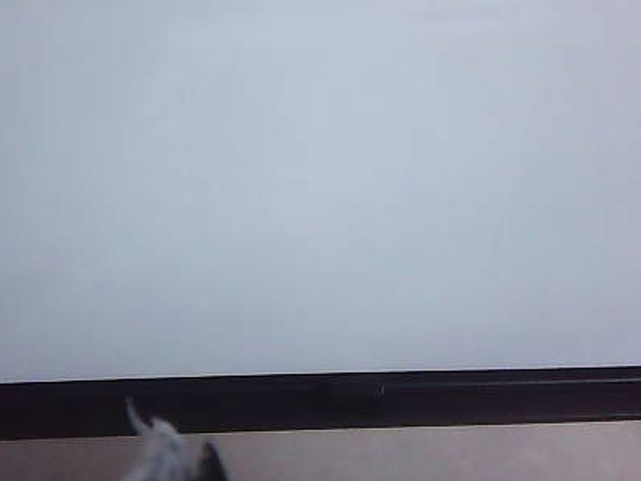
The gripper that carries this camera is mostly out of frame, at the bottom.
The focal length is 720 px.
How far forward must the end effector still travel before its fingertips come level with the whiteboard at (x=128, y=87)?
0.248 m
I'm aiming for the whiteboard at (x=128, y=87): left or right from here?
Left
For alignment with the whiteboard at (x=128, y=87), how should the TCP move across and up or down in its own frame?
Left: 0.053 m; down: 0.045 m
